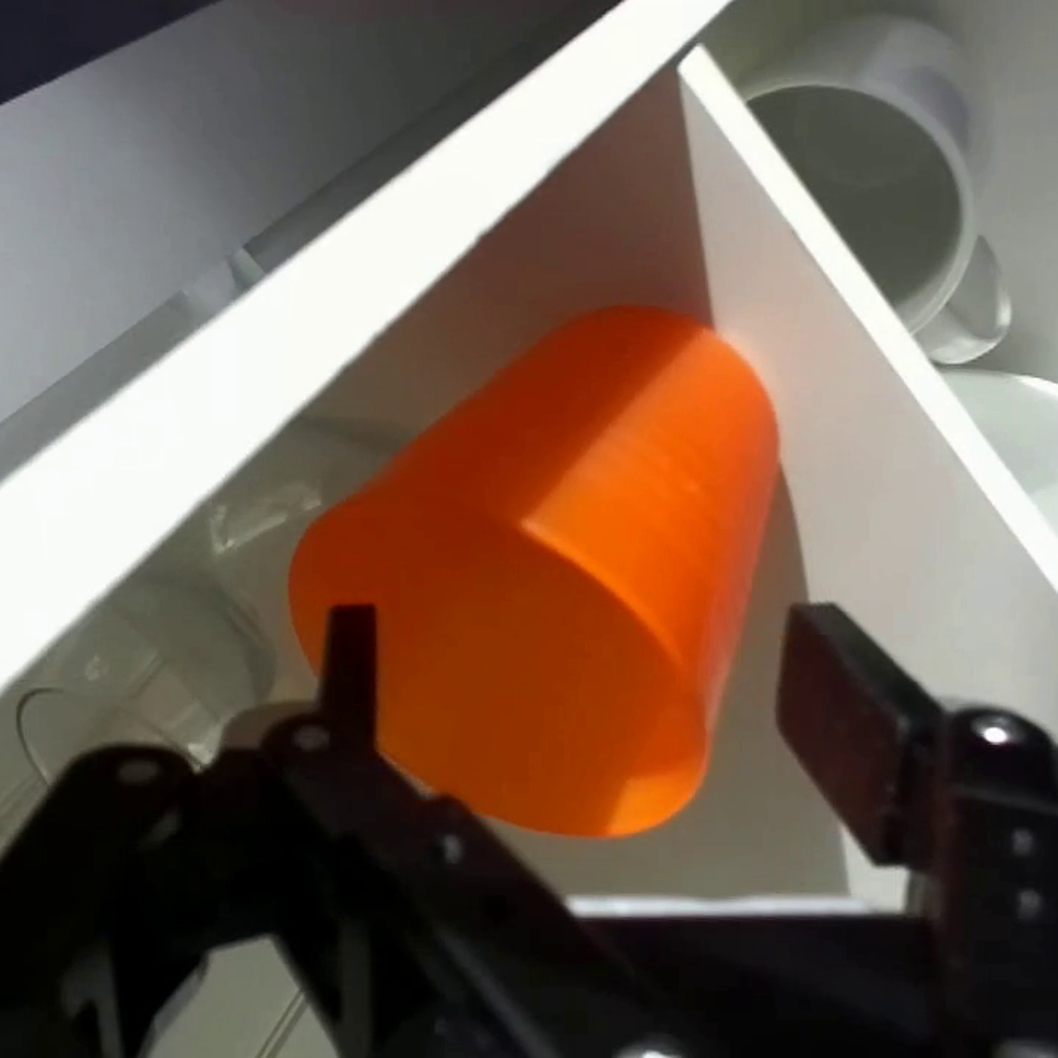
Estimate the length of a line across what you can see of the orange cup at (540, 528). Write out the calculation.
True size ≈ 6.9 cm
Edge pixels: (447, 414), (712, 736)
Size in the image = √((712 − 447)² + (736 − 414)²) = 417 px
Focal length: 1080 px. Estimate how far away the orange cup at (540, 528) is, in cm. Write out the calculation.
Depth = focal length × true size ÷ size in the image = 1080 × 6.9 ÷ 417 = 17.9 cm
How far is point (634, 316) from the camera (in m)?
0.216
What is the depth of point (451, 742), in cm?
19.2
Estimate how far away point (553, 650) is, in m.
0.168
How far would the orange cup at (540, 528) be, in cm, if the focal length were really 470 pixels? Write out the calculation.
Depth = focal length × true size ÷ size in the image = 470 × 6.9 ÷ 417 = 7.8 cm
